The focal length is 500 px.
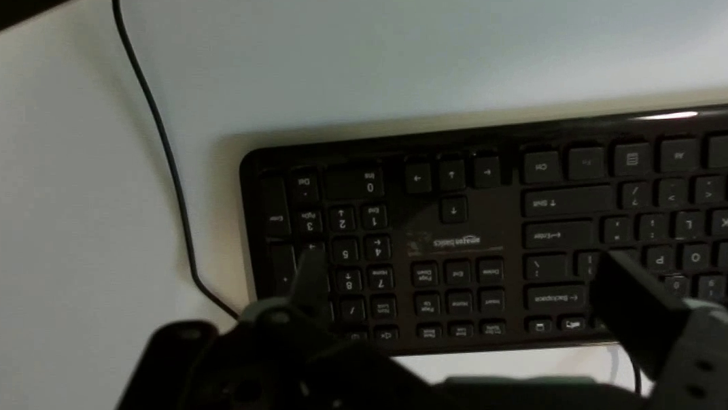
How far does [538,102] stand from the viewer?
0.921 feet

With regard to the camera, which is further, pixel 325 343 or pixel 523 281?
pixel 523 281

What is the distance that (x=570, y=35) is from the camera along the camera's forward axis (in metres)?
0.269

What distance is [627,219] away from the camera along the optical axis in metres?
0.277

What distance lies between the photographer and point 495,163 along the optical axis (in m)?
0.275

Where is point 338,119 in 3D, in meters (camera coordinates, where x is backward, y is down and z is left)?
(-0.291, -0.050, 0.015)

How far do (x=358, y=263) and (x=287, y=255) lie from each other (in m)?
0.043

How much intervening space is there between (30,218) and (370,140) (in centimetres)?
22.9

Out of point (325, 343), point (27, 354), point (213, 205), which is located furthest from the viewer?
point (27, 354)

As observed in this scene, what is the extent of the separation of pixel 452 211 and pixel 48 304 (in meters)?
0.283

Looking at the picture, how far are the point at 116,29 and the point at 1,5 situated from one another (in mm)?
66

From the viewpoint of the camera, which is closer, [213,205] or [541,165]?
[541,165]

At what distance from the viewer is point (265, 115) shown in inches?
11.54

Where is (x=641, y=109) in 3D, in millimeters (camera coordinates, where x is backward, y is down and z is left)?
(-278, -53, -154)

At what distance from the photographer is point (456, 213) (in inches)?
11.16

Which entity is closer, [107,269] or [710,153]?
[710,153]

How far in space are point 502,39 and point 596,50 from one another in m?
0.050

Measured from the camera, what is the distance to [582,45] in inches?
10.64

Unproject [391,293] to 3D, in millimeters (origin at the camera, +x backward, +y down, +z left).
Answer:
(-300, 53, -16)

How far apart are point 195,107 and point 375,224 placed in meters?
0.126

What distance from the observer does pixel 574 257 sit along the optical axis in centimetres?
28.6

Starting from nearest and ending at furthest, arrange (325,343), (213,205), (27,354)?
1. (325,343)
2. (213,205)
3. (27,354)

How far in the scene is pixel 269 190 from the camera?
289 mm
